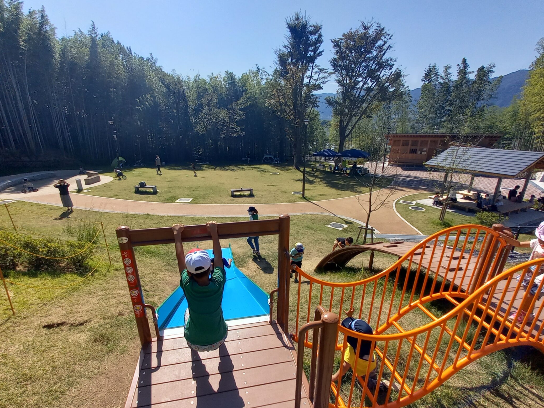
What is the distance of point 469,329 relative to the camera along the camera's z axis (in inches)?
187

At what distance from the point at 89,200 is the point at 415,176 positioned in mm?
30884

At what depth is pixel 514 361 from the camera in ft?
12.9

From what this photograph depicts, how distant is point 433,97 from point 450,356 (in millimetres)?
65611

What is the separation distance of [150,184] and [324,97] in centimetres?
2891

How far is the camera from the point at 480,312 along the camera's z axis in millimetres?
4696

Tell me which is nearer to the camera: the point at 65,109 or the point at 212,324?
the point at 212,324

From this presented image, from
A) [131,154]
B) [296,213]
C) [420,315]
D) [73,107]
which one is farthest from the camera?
[131,154]

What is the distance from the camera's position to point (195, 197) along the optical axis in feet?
56.0

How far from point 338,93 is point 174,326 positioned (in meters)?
36.8

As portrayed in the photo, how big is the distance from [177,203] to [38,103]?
2398 centimetres

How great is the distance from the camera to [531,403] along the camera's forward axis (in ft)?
10.9

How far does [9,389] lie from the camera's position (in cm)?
301

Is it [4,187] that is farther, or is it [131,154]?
[131,154]

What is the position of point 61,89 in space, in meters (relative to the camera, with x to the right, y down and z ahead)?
(-22.22, -11.99, 27.24)

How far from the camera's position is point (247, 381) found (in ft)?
9.44

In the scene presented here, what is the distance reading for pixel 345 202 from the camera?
18.6m

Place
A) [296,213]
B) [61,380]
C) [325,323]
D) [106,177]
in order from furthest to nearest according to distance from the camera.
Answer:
[106,177] > [296,213] > [61,380] > [325,323]

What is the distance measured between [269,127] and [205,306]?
44.0 m

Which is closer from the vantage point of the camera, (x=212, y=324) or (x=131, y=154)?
(x=212, y=324)

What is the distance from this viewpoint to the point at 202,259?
8.12 ft

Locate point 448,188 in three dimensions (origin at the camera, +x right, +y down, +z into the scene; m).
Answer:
(9.80, -0.81, 15.73)

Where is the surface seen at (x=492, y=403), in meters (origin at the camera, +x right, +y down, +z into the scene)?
(2.71, 2.48, 3.32)
